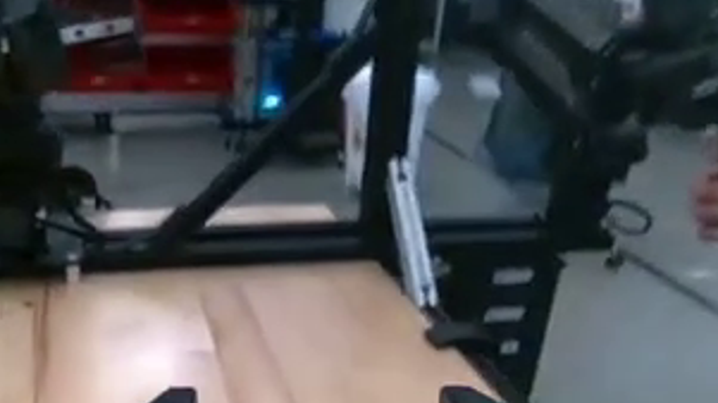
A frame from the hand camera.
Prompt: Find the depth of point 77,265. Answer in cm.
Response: Approximately 71.2 centimeters

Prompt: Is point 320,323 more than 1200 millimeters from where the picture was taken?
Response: No

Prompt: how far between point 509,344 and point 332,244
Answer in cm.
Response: Approximately 24.8 centimeters

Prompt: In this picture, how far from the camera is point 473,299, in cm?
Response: Approximately 87.3 centimeters

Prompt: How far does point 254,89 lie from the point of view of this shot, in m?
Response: Approximately 4.962 meters

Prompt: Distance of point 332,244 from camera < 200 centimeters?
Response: Yes

